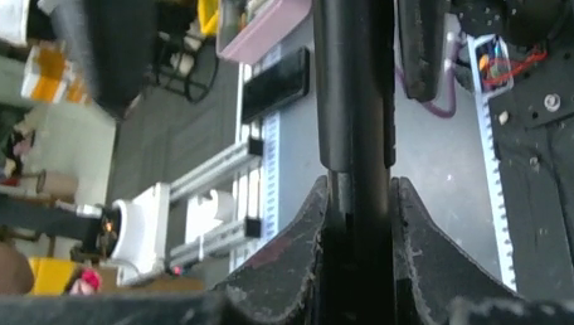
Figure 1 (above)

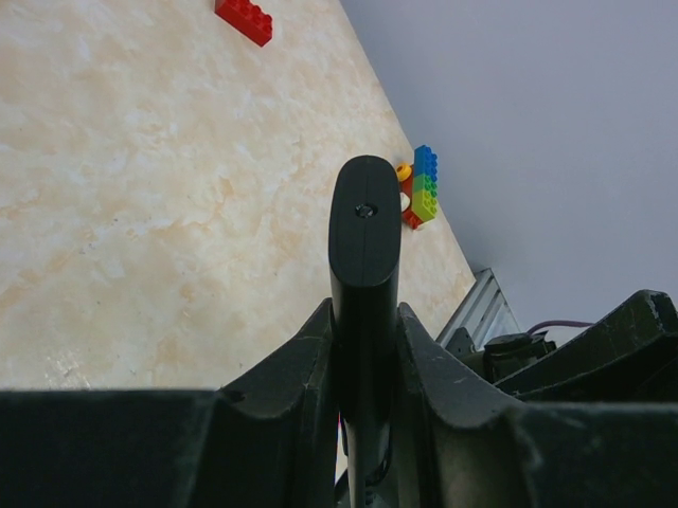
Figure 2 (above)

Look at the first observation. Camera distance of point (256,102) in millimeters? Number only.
847

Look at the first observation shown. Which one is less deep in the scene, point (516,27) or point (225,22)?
point (516,27)

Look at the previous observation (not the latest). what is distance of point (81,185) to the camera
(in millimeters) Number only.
4404

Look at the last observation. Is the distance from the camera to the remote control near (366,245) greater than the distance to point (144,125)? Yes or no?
No

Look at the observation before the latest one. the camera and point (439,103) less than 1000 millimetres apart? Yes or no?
Yes

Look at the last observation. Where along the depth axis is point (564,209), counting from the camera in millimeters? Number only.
739

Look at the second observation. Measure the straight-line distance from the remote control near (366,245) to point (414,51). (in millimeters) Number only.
774

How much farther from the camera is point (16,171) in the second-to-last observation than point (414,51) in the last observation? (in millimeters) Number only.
3767

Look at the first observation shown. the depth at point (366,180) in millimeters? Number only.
98

